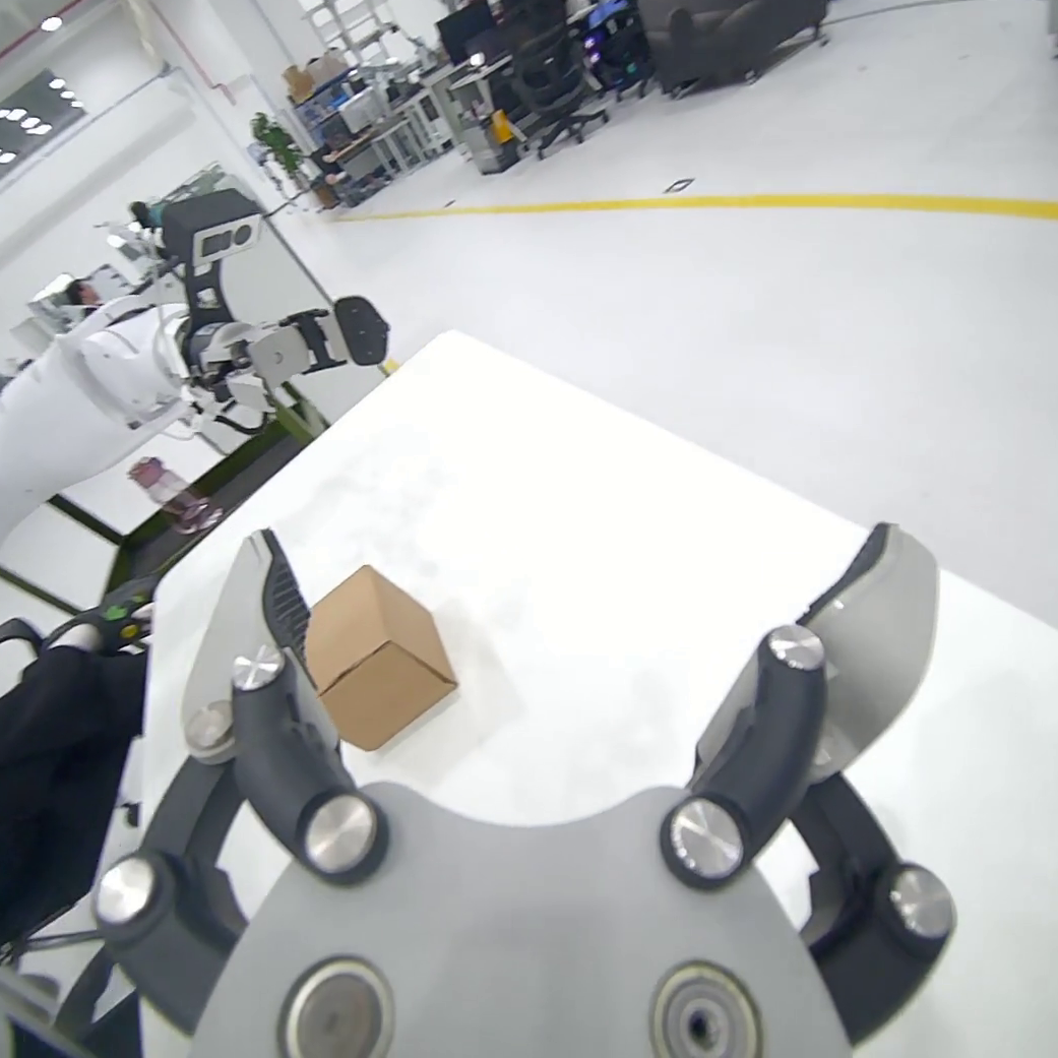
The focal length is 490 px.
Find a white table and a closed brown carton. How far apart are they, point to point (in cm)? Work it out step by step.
White table: pixel (1027, 749), depth ≈ 19.7 cm
Closed brown carton: pixel (378, 649), depth ≈ 31.0 cm
Difference across the image ≈ 32.8 cm
Depth difference = 31.0 − 19.7 = 11.3 cm
Straight-line distance = √(difference across the image² + depth difference²) = √(32.8² + 11.3²) = 34.7 cm
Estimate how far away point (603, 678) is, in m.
0.314
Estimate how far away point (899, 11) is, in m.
2.548
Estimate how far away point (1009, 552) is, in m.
0.773
